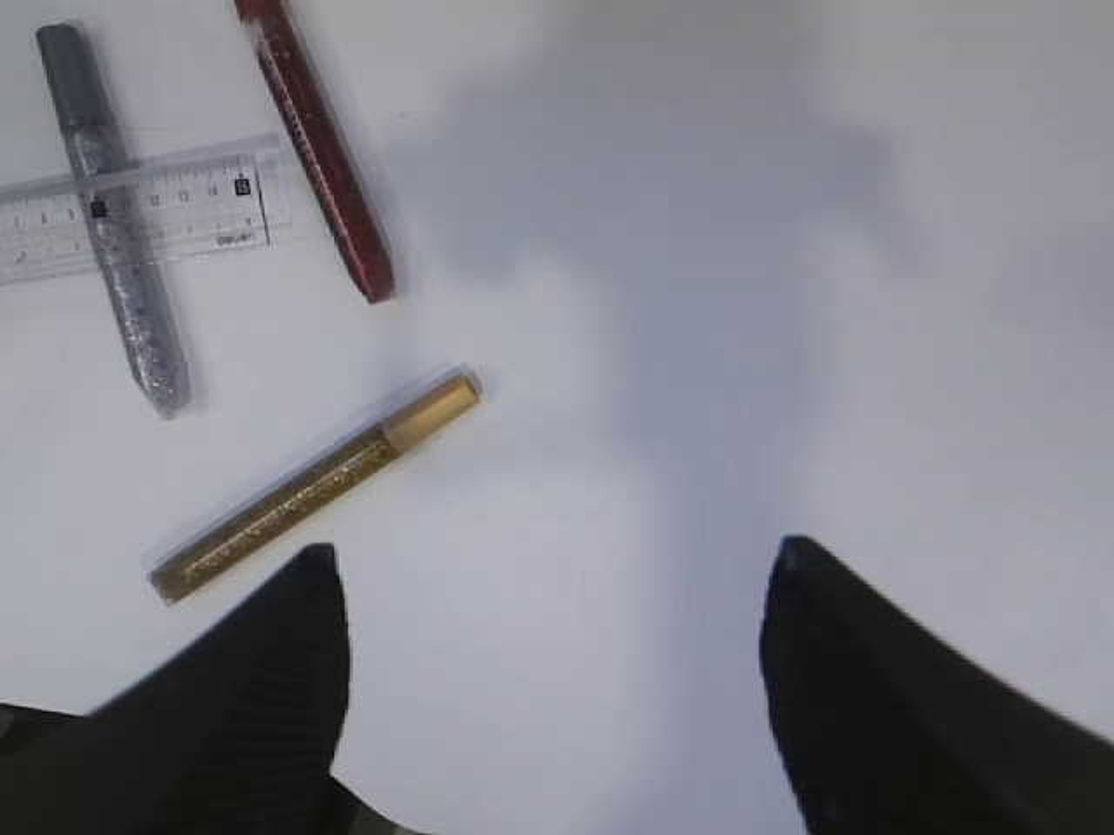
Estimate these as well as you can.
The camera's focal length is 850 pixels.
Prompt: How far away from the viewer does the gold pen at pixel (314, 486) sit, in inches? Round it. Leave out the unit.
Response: 11

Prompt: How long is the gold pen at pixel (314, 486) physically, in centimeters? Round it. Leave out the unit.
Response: 13

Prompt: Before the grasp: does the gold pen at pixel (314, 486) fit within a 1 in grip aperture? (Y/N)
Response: Y.

